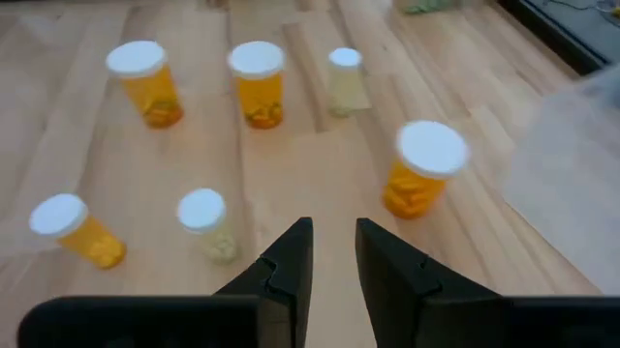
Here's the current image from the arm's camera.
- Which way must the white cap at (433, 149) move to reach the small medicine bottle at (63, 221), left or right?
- left
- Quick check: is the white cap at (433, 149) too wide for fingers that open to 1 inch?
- yes
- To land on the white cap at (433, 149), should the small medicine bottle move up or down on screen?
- up
